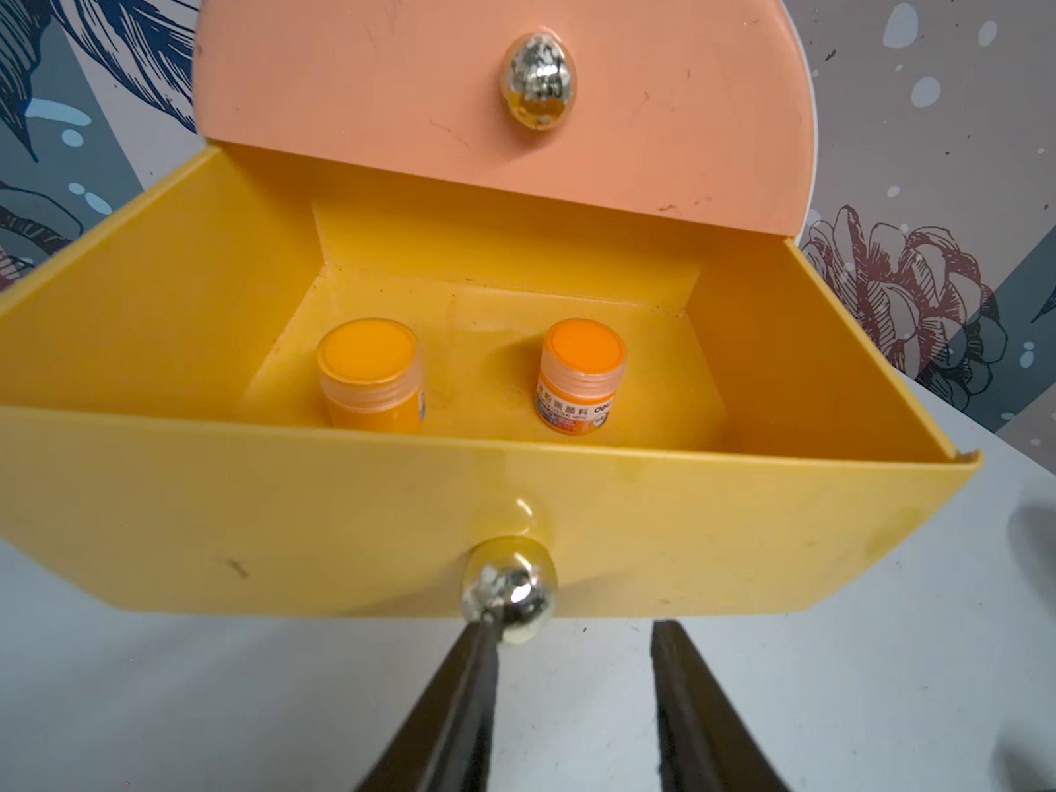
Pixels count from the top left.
(1) What's the actual width across the round metal knob at 508,579 in centimetres? Leave out the unit.
Solution: 2.1
(2) the depth at the round metal knob at 508,579 in centimetres? Leave out the unit.
Solution: 9.6
